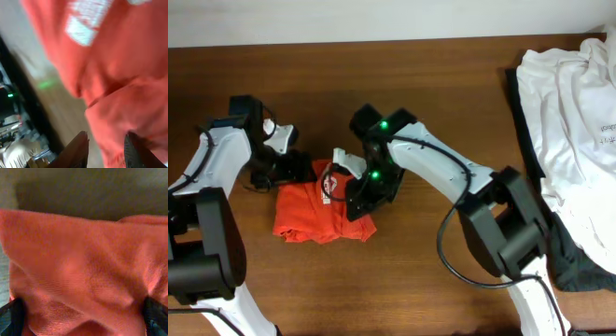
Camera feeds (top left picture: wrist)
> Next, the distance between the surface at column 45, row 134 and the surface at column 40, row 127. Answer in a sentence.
distance from the surface at column 45, row 134 to the surface at column 40, row 127 is roughly 1.8 centimetres
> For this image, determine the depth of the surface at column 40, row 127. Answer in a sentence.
The camera sees the surface at column 40, row 127 at a depth of 32.9 centimetres.
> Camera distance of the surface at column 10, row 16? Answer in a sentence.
From where the picture was taken, the surface at column 10, row 16 is about 30.5 centimetres away.
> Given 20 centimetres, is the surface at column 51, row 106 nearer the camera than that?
No
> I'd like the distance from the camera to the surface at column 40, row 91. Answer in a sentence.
The surface at column 40, row 91 lies at roughly 31.2 centimetres from the camera.
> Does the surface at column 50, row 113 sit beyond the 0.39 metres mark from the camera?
No
